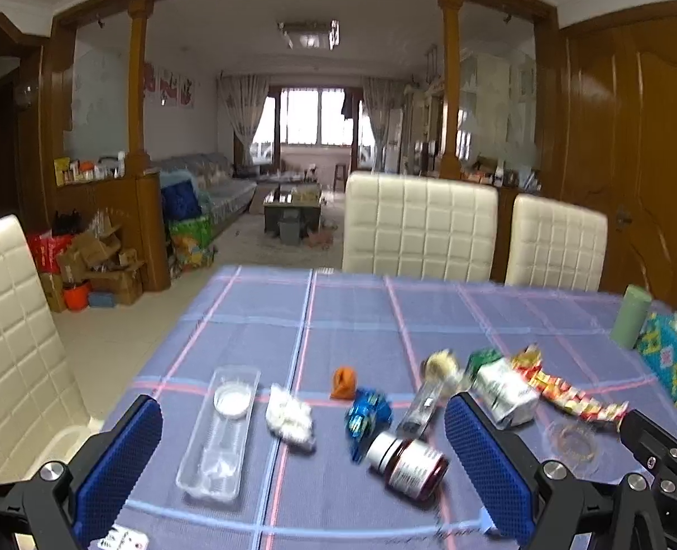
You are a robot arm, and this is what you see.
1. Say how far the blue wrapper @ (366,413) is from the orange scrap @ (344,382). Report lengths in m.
0.07
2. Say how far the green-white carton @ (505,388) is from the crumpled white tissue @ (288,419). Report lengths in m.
0.25
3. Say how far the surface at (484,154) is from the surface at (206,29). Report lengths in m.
3.39
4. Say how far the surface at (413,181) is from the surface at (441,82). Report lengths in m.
3.83
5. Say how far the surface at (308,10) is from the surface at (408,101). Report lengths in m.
2.55
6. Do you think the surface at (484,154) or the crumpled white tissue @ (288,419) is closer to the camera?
crumpled white tissue @ (288,419)
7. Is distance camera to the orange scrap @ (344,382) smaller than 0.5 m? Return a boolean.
true
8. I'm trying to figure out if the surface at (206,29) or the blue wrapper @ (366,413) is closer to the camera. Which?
blue wrapper @ (366,413)
